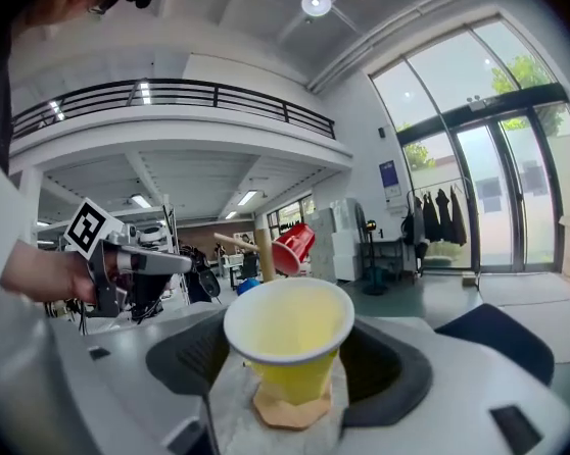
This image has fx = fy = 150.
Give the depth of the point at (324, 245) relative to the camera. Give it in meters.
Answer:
about 3.383 m
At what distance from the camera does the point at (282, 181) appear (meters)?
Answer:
about 4.120 m
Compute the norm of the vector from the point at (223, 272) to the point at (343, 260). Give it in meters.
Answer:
about 4.332 m
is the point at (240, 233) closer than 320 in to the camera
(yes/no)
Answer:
yes
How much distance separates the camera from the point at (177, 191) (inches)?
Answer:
about 133.1 in
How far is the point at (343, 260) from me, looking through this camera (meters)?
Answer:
about 2.879 m
